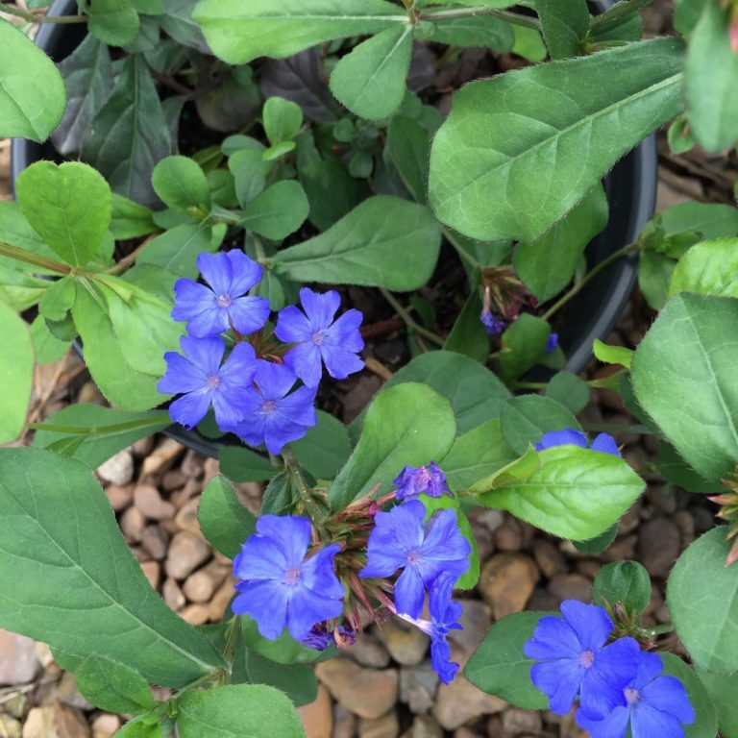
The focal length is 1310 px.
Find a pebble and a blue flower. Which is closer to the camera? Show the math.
Pebble: at (359, 686), depth ≈ 40.7 cm
Blue flower: at (286, 578), depth ≈ 25.3 cm
Compare the depths: 25.3 < 40.7
Answer: blue flower
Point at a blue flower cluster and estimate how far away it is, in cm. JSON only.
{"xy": [245, 370], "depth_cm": 27.3}
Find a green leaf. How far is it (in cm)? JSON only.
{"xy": [547, 136], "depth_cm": 28.4}
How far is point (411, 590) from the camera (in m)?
0.257
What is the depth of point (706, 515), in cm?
42.3
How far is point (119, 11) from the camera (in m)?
0.327
